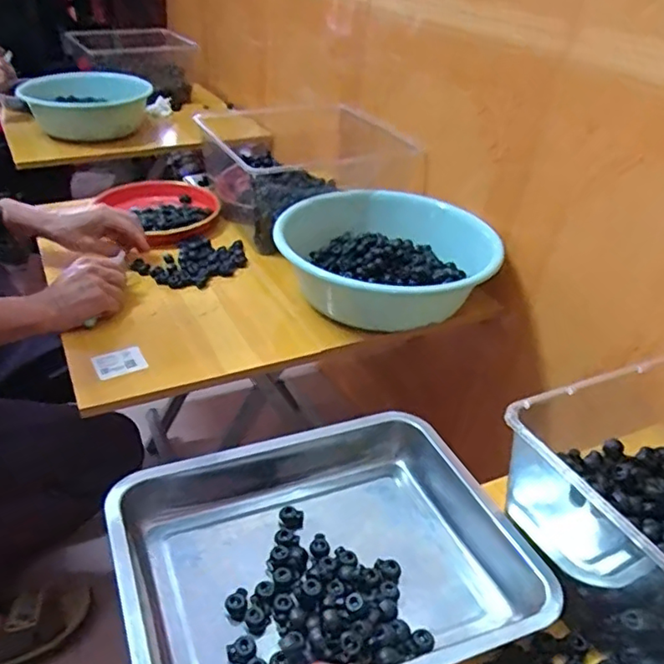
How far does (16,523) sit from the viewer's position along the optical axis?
0.818 m

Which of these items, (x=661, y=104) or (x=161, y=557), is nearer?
(x=161, y=557)

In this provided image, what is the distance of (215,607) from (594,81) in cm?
69.0

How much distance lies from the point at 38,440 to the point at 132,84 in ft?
3.334

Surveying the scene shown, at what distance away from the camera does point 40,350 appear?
91.4 cm

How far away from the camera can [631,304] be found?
0.745 metres

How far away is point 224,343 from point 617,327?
1.586ft

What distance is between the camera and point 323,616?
441 mm

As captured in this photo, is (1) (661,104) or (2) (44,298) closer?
(1) (661,104)

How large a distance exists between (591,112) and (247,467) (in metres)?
0.566

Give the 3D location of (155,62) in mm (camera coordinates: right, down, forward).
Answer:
(-540, -816, 1852)

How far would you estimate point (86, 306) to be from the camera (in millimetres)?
755

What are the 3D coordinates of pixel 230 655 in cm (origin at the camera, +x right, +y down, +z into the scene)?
(-7.6, 24.1, 42.3)

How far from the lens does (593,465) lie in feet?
1.762

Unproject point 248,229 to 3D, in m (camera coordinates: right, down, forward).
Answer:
(-0.145, -0.173, 1.030)

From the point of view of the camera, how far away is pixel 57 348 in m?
0.927

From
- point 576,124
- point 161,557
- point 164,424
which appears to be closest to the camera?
point 161,557

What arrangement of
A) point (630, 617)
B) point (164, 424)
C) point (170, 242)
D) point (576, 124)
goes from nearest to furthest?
1. point (630, 617)
2. point (576, 124)
3. point (170, 242)
4. point (164, 424)

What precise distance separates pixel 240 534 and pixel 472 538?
0.209 metres

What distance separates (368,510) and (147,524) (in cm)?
20.5

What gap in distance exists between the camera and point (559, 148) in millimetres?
787

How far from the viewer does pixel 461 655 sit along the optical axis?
40.0 cm

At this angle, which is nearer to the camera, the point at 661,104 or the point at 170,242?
the point at 661,104
